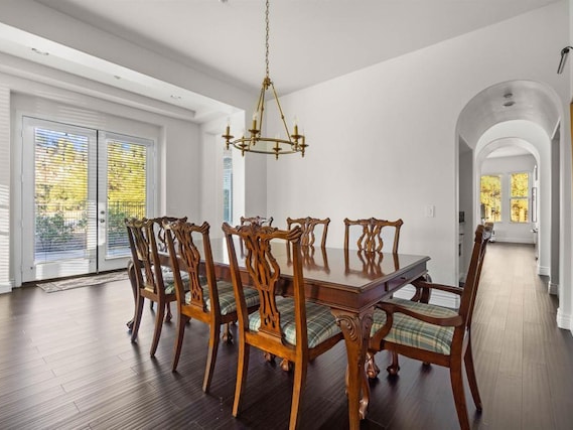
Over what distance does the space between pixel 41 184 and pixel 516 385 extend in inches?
236

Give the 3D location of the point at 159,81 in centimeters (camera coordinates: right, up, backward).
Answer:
(-161, 171, -394)

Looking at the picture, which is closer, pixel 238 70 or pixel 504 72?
pixel 504 72

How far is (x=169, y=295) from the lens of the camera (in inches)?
98.5

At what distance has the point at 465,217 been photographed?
15.4 ft

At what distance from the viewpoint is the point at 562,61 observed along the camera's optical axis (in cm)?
231

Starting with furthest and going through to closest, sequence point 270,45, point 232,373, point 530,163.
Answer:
point 530,163 > point 270,45 > point 232,373

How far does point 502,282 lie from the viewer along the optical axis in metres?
4.47

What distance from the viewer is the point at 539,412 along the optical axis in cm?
162

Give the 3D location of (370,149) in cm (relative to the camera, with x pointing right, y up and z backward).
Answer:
(114, 89, -405)

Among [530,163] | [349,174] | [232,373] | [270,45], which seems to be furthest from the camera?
[530,163]

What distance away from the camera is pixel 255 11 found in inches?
118

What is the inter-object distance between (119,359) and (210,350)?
934mm

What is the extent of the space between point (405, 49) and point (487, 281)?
11.8ft

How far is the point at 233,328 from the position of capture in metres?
2.92

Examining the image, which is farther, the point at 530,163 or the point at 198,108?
the point at 530,163

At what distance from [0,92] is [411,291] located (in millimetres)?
5906

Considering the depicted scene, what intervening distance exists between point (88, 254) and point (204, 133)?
3059 mm

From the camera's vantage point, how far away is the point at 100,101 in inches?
196

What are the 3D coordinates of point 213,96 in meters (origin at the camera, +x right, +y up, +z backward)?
(-1.06, 1.76, -4.55)

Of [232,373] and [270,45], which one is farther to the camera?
[270,45]

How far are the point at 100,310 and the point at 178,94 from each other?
3019mm

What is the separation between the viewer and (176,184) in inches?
236
